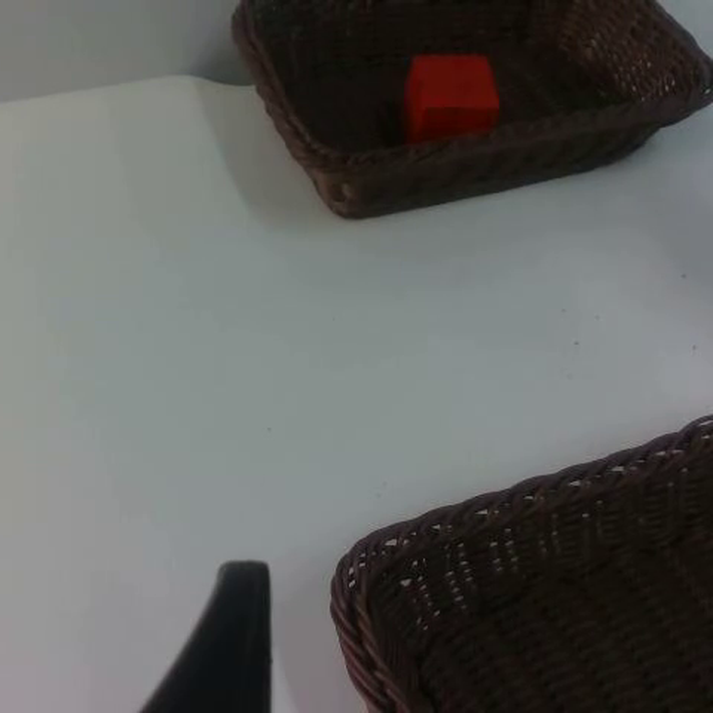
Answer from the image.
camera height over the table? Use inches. 16.8in
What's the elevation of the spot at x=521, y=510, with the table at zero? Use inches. 2.4in
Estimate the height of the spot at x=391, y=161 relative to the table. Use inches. 2.7in
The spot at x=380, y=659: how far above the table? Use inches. 2.6in
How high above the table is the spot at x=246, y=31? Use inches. 2.8in
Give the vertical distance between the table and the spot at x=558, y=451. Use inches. 0.0in
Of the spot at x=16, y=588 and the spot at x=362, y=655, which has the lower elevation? the spot at x=16, y=588
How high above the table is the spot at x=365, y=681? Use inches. 2.4in
